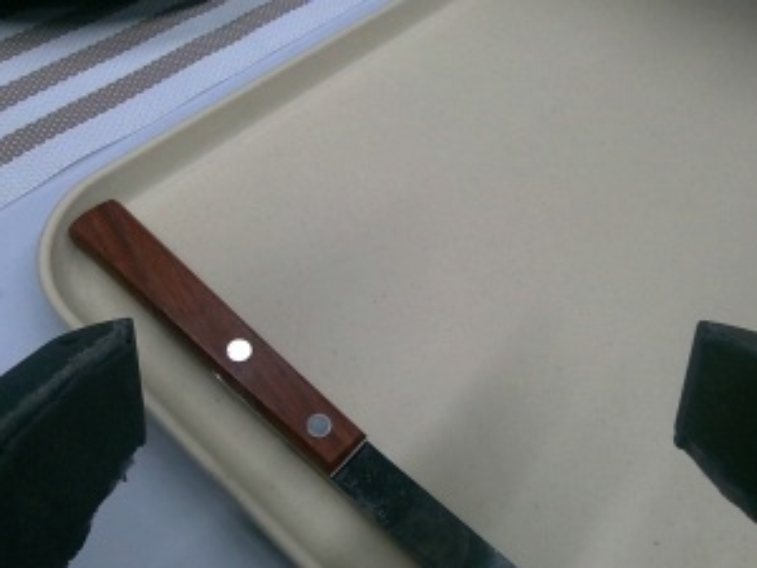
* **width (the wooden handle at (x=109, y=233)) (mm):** 13
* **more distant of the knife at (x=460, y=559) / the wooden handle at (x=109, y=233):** wooden handle
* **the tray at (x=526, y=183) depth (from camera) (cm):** 19
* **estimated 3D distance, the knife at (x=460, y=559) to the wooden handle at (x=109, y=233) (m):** 0.12
